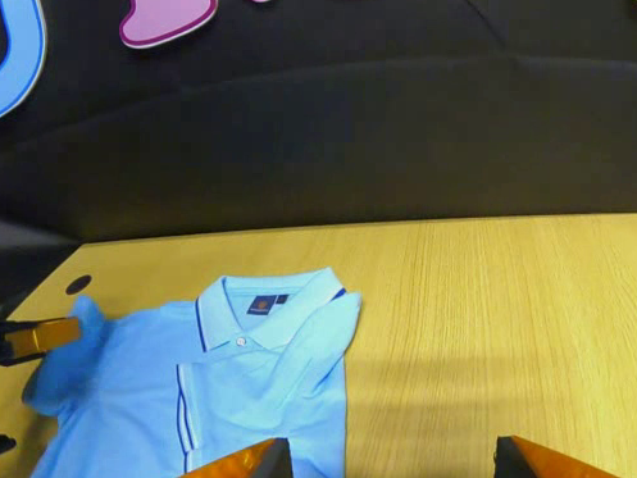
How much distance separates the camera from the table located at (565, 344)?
It's 275 millimetres away.

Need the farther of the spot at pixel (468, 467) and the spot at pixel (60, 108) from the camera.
The spot at pixel (60, 108) is further away.

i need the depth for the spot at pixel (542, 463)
96 millimetres or so.

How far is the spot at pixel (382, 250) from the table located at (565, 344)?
They're about 249 millimetres apart.

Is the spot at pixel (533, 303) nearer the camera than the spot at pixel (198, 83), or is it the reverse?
The spot at pixel (533, 303) is the nearer one.

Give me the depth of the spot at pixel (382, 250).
Looks like 477 millimetres.

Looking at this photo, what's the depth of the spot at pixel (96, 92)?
Looks like 461 millimetres.

